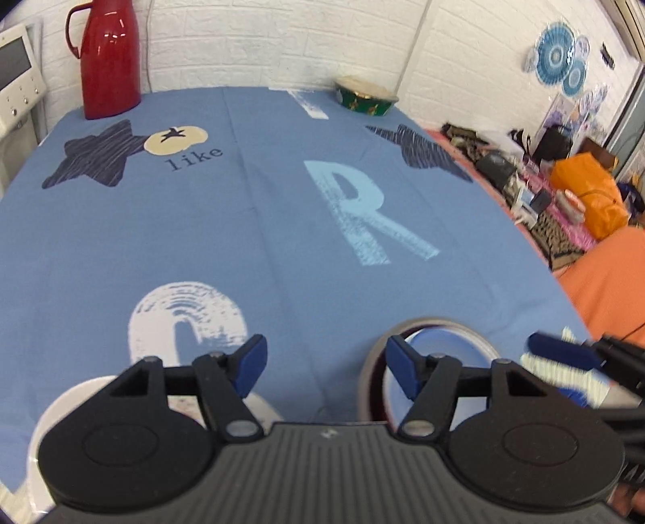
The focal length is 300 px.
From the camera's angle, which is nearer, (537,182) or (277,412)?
(277,412)

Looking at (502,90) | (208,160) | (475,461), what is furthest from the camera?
(502,90)

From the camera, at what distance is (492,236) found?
1.395 feet

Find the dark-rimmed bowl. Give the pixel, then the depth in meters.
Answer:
(427,325), 0.216 meters

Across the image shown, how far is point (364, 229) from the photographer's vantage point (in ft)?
1.161

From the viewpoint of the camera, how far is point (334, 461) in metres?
0.050

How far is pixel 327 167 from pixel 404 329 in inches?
11.55

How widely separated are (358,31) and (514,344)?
0.752m

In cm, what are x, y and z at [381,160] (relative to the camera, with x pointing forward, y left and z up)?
(48.5, -8.3, 18.4)

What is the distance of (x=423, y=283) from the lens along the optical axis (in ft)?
1.053

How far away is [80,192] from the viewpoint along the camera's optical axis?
11.04 inches

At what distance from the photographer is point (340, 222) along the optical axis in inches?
13.80

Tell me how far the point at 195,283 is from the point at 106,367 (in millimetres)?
113

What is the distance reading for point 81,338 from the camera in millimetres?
183

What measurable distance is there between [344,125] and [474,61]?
602mm

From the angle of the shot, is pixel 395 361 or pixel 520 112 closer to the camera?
pixel 395 361

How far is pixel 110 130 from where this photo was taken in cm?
38.5

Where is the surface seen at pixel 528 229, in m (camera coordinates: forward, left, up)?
(0.658, -0.506, 0.100)
